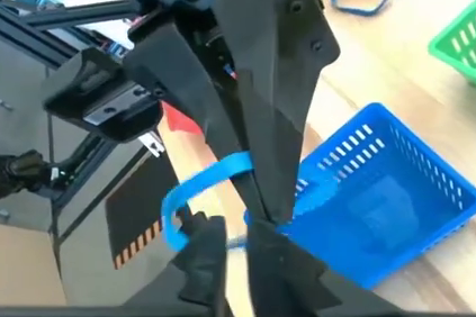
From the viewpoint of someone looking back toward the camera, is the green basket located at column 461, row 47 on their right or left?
left
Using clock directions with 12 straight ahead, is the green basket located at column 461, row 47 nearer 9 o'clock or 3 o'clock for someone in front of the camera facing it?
9 o'clock
